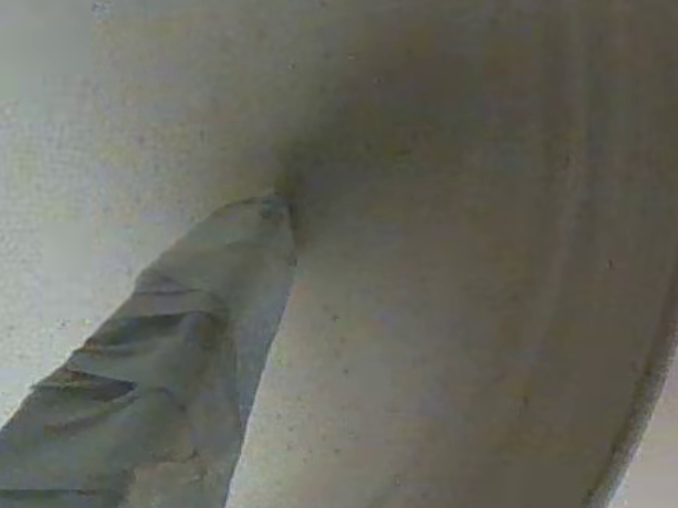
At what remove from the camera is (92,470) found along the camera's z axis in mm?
86

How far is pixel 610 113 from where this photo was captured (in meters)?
0.124

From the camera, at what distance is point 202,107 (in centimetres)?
14.4

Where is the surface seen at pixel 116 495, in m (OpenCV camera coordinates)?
(-0.017, 0.019, 0.083)

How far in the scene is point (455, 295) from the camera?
0.442 feet

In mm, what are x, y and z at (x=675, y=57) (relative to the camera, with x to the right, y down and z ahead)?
(41, -25, 117)

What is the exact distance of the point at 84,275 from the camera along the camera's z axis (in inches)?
5.64

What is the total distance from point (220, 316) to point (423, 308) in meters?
0.039

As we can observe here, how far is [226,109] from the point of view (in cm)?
14.3

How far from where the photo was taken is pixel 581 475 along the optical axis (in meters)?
0.114

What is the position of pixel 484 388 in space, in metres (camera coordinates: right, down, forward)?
(0.019, 0.018, 0.131)

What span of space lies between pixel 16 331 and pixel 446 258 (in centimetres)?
5.7

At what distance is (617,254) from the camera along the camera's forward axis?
0.120 m

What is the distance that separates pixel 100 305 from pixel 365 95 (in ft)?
0.149

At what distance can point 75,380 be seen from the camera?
3.80 inches

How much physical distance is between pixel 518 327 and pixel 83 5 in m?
0.073

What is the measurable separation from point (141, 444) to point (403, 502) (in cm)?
5.5

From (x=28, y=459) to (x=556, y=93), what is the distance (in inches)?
3.08
